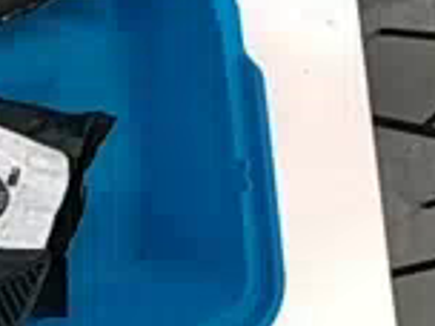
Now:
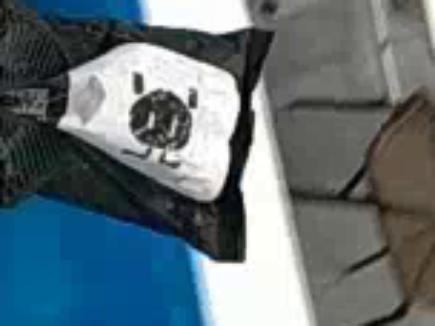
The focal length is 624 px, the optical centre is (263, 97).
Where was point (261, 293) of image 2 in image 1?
[334, 201]
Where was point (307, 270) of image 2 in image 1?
[381, 201]
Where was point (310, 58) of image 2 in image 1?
out of view
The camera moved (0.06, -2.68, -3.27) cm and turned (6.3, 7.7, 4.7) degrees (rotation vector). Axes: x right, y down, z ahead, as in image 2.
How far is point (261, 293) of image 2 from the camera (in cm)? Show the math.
Match in image 1: (334, 201)
Lens distortion: small
With the camera's turn undone = (334, 201) rotated by (-6.3, -7.7, -4.7) degrees = (262, 269)
Parallax in y = 269 − 293 = -24 px
Pixels from centre = 269 − 97 = 172 px
Depth = (focal length × move down − pixels from centre × move ahead) / parallax = (624 × (-2.68) − 172 × (-3.27)) / (-24) = (-1672.32 − (-562.44)) / (-24) = -1109.88 / (-24) = 46.2 cm
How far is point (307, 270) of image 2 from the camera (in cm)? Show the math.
Match in image 1: (381, 201)
Lens distortion: small
With the camera's turn undone = (381, 201) rotated by (-6.3, -7.7, -4.7) degrees = (309, 264)
Parallax in y = 264 − 270 = -6 px, too small to triangulate
Estimated depth ≈ 180.2 cm
